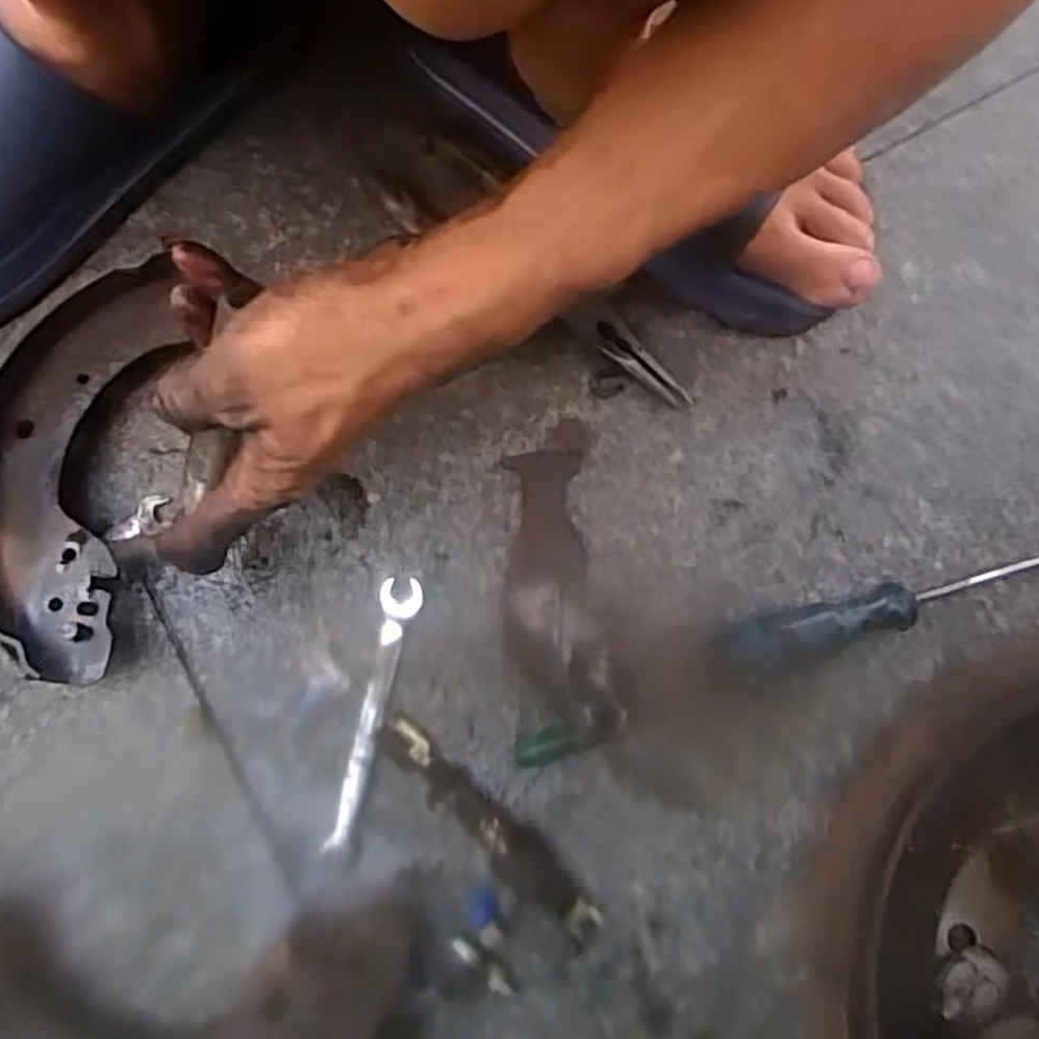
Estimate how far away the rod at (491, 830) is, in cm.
36.2
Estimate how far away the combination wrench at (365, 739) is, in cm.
37.6
